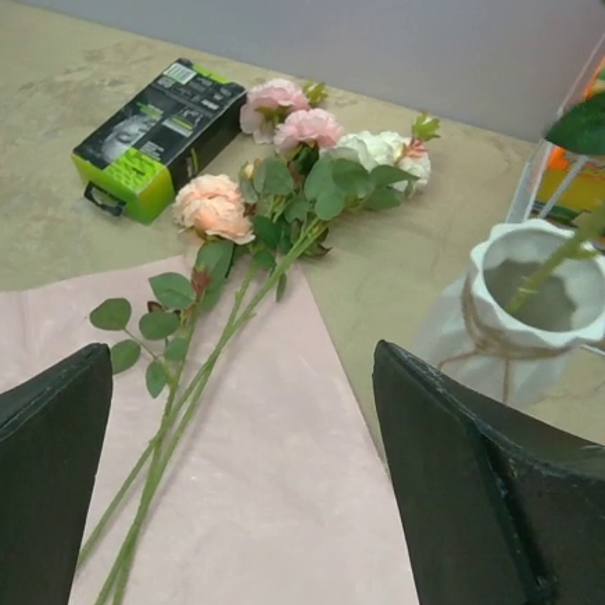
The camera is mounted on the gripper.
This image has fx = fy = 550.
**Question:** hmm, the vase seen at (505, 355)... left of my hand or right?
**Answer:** Right.

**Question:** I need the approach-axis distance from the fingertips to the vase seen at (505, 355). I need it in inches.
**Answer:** ~2.6in.

